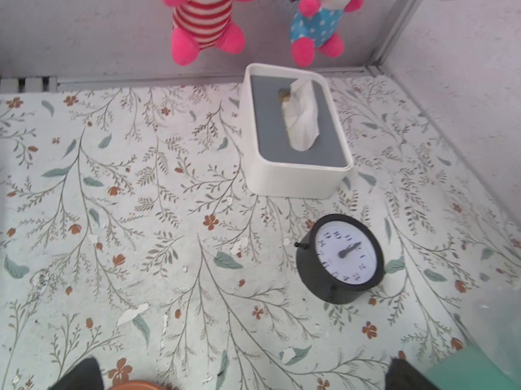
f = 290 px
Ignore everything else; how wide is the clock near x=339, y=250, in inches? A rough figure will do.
4 in
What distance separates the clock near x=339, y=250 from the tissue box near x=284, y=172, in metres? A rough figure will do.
0.10 m
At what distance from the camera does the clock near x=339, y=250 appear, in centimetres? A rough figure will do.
32 cm
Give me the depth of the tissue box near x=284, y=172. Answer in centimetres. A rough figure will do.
34 cm
